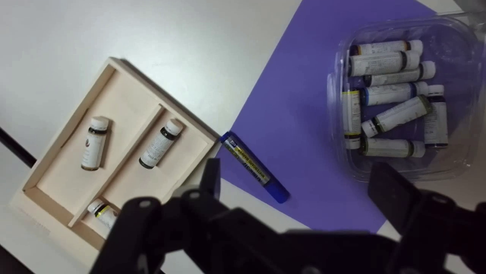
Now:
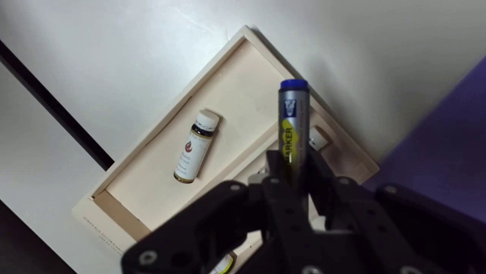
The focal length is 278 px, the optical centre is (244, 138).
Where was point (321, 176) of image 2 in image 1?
on the gripper
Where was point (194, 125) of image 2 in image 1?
[90, 127]
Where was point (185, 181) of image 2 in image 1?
[89, 169]
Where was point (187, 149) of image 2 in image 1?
[86, 145]
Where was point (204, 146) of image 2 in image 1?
[98, 141]
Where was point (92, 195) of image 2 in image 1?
[23, 189]
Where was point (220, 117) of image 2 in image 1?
[109, 120]
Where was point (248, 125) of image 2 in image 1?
[130, 124]
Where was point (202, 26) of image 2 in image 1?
[89, 60]
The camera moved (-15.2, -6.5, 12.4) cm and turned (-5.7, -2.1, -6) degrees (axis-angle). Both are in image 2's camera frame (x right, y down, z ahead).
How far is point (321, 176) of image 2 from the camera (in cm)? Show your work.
Match in image 1: it moves with the camera, so can't triangulate
Depth ≈ 13.9 cm
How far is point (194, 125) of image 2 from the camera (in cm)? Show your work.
Match in image 1: (90, 127)
Lens distortion: small
Corrected for the turn = (90, 127) rotated by (5.7, 2.1, 6) degrees = (105, 84)
Disparity in x = 105 - 194 = -89 px
Pixels from centre = 105 - 244 = -139 px
Depth = (focal length · move right - pixels from centre · move ahead) / disparity = (278 · (-15.2) - (-139) · 12.4) / (-89) = (-4225.6 - (-1723.6)) / (-89) = -2502 / (-89) = 28.1 cm
